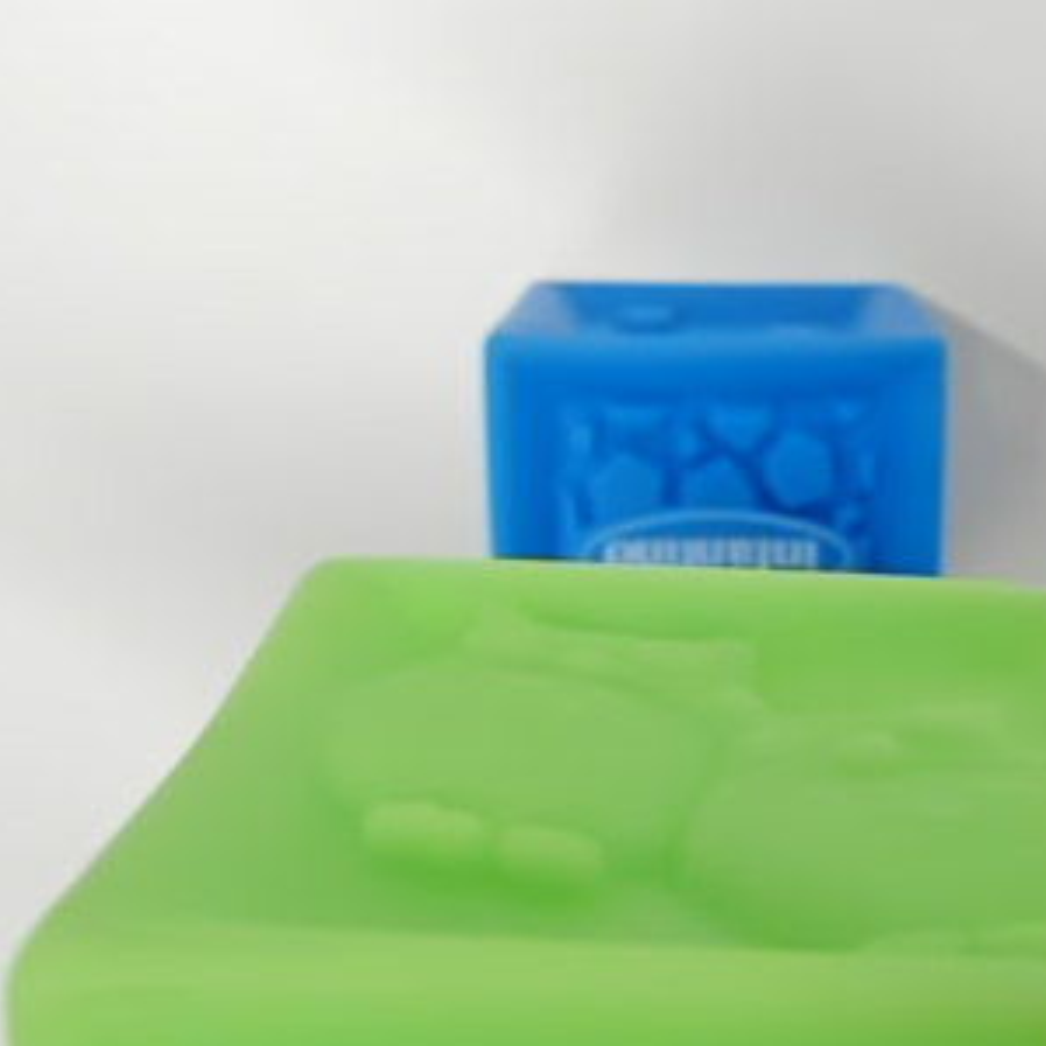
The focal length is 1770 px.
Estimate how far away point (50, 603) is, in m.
0.27
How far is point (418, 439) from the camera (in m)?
0.26
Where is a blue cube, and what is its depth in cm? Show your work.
Position in the image: (743, 425)
Edges: (491, 428), (942, 428)
Apparent span = 942 − 491 = 451 px
True span ≈ 5.3 cm
Depth = focal length × true span ÷ apparent span = 1770 × 5.3 ÷ 451 = 20.8 cm
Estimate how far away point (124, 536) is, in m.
0.26
